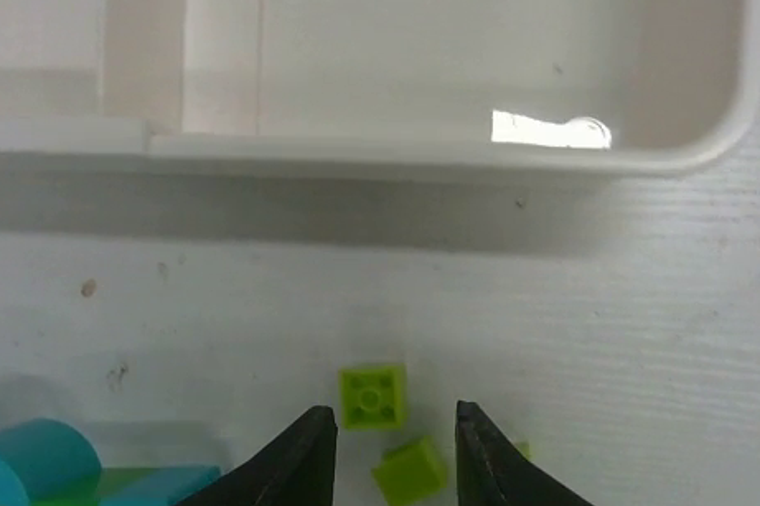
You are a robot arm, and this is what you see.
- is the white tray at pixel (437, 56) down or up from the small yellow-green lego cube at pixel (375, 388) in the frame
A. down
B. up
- B
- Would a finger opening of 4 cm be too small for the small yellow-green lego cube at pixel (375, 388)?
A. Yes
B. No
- B
